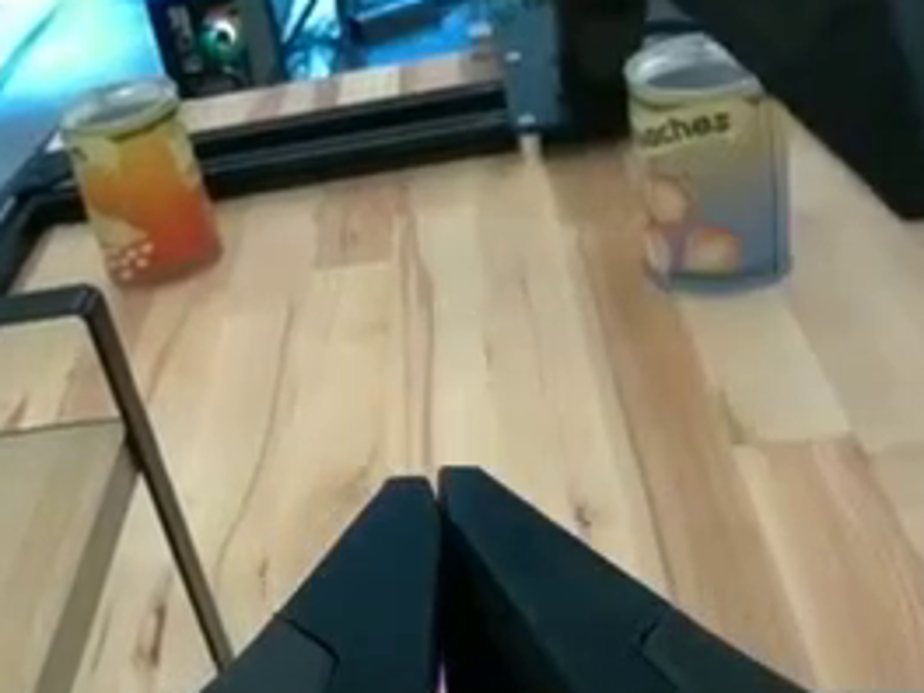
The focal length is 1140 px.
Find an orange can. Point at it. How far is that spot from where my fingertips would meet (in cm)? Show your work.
Where the fingertips would meet: pixel (428, 522), depth ≈ 11.0 cm
Orange can: pixel (138, 169), depth ≈ 59.1 cm
Ahead = object depth - fingertip depth = 59.1 - 11.0 = 48.1 cm
Right of the fingertips ≈ -10.6 cm
Down from the fingertips ≈ -9.9 cm
Total distance = sqrt(ahead^2 + right^2 + down^2) = sqrt(48.1^2 + (-10.6)^2 + (-9.9)^2) = 50.2 cm
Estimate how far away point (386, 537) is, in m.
0.089
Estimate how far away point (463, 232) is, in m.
0.610
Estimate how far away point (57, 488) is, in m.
0.235
